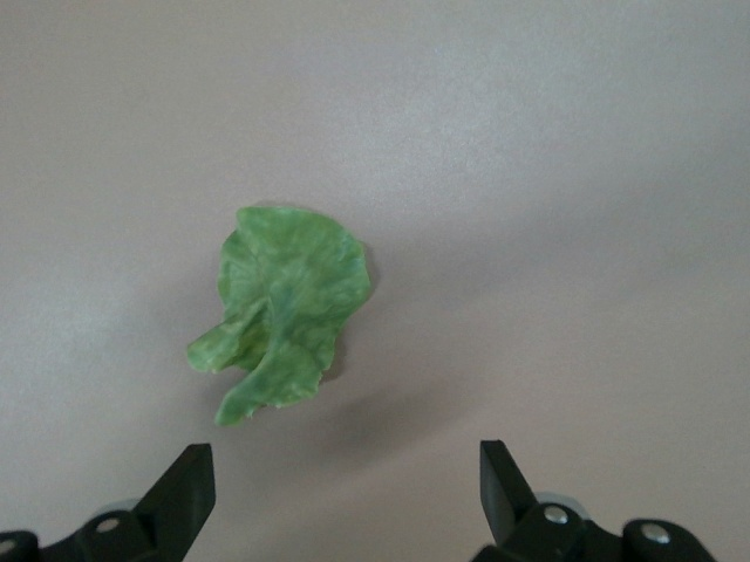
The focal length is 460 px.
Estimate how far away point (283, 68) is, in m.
0.251
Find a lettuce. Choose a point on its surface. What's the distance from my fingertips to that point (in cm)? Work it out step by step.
Where the fingertips would meet: at (347, 447), depth: about 16.4 cm
Lettuce: at (284, 308), depth: about 26.2 cm
Ahead = object depth - fingertip depth = 26.2 - 16.4 = 9.8 cm
Right of the fingertips: about -4.3 cm
Down from the fingertips: about -4.5 cm
Total distance = sqrt(ahead^2 + right^2 + down^2) = sqrt(9.8^2 + (-4.3)^2 + (-4.5)^2) = 11.6 cm
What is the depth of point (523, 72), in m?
0.250
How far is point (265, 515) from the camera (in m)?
0.296
